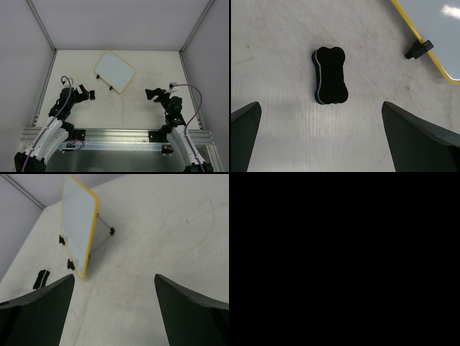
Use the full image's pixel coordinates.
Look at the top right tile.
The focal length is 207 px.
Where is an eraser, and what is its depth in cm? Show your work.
Pixel: (330, 75)
Endpoints: (327, 47), (332, 103)
Size in the image = sqrt((332 - 327)**2 + (103 - 47)**2) = 56 px
Actual size ~ 6.8 cm
Distance = focal length * actual size / size in the image = 207 * 6.8 / 56 = 25.1 cm
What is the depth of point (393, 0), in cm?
29.3
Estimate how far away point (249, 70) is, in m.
0.238
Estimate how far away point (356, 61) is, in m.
0.288
